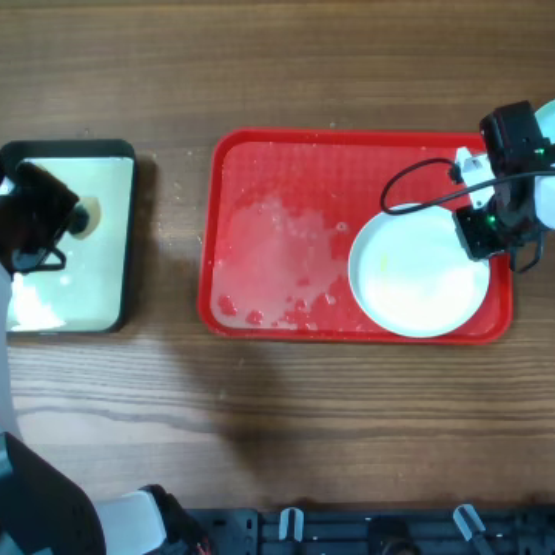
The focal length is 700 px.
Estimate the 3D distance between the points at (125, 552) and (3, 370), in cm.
19.6
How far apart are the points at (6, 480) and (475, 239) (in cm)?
57.7
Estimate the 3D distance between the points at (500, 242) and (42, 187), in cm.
50.4
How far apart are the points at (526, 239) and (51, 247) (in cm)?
53.5
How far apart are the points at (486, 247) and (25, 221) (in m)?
0.498
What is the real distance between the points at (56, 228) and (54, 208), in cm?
2.0
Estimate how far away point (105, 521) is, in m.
0.563
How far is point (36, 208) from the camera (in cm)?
68.3
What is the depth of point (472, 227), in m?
0.841
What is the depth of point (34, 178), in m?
0.698
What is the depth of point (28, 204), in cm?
67.7
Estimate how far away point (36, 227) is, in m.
0.673
